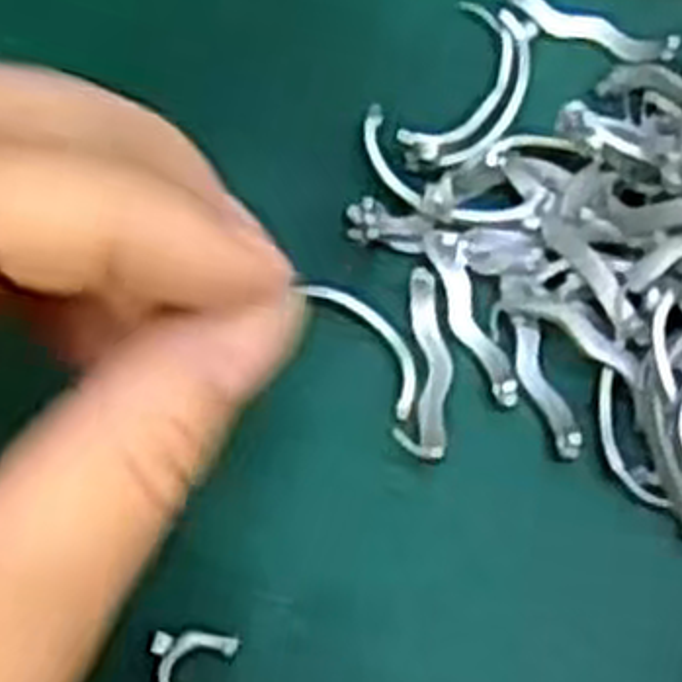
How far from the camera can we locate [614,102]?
278 mm

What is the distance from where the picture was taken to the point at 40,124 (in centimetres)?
19.3

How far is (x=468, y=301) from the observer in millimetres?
268

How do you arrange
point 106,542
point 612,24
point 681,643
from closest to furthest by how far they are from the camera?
point 106,542
point 681,643
point 612,24

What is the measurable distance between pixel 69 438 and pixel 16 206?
0.103 ft

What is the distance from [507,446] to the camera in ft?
0.863

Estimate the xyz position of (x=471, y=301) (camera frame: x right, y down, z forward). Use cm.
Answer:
(2.3, -0.7, 26.8)

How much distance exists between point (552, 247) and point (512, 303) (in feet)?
0.039

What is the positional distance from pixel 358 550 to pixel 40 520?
8.5 cm

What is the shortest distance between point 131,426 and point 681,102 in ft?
0.417

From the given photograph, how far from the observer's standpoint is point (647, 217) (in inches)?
10.21

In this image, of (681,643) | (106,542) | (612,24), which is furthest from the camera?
(612,24)

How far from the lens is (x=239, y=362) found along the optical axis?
201 mm

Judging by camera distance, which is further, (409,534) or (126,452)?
(409,534)

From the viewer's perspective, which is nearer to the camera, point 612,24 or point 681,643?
point 681,643

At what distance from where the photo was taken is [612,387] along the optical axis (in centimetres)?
25.8

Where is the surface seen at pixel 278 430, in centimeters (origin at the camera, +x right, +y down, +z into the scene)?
(-1.0, 1.5, 26.6)

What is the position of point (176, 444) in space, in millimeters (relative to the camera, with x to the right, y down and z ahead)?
(-20, 13, 196)

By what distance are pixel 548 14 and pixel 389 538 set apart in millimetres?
99

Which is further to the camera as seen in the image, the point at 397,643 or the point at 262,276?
the point at 397,643

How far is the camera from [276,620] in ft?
0.847

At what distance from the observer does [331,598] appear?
259mm

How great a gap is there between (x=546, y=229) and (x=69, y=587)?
0.374 ft
